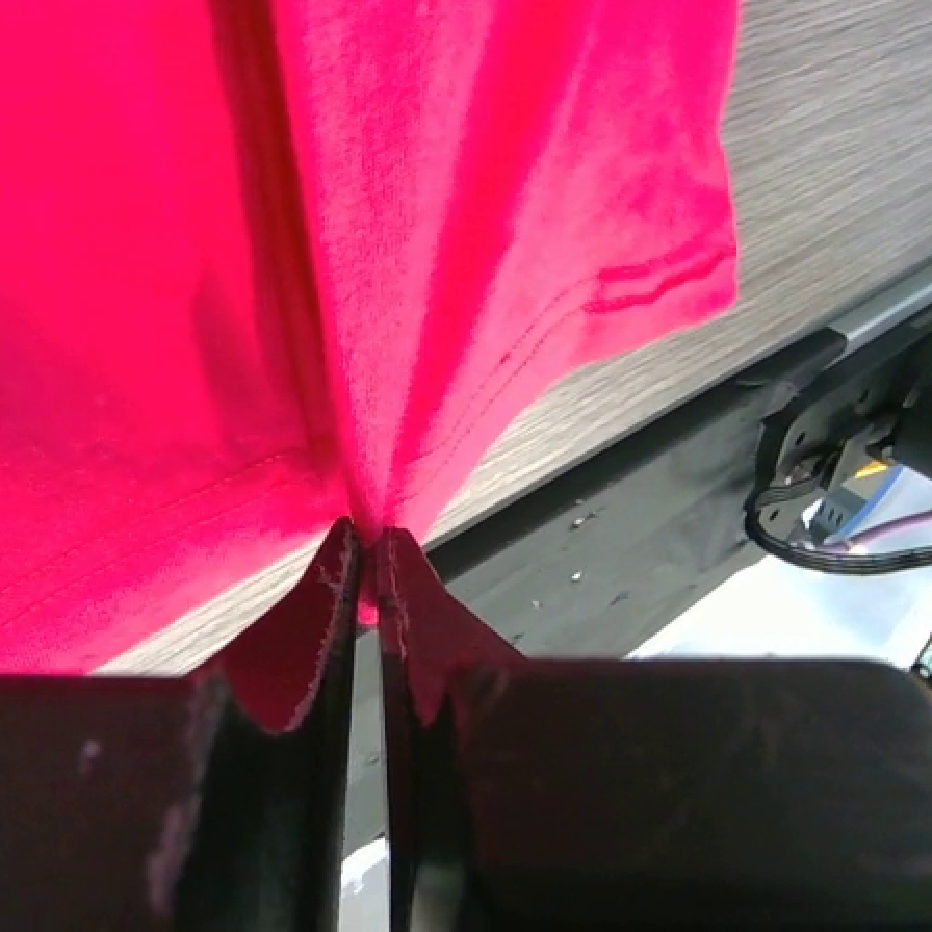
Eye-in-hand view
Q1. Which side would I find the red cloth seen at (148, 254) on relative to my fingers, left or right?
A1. Left

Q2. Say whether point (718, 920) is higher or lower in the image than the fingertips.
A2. Lower

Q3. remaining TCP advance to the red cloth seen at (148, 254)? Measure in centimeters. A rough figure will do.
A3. 2 cm

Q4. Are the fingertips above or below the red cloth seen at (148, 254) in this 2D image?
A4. Below

